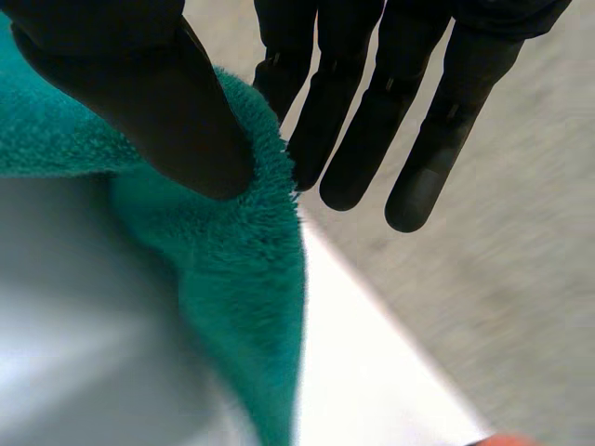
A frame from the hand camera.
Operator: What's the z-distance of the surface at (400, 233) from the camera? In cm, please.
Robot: 62.9 cm.
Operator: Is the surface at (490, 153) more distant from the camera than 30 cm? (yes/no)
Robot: Yes.
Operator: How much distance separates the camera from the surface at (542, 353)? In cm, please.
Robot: 55.2 cm.
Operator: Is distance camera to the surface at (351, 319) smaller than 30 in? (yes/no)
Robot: Yes.
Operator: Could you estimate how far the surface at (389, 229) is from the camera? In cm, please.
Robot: 63.6 cm.
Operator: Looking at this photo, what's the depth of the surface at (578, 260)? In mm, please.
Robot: 523 mm.
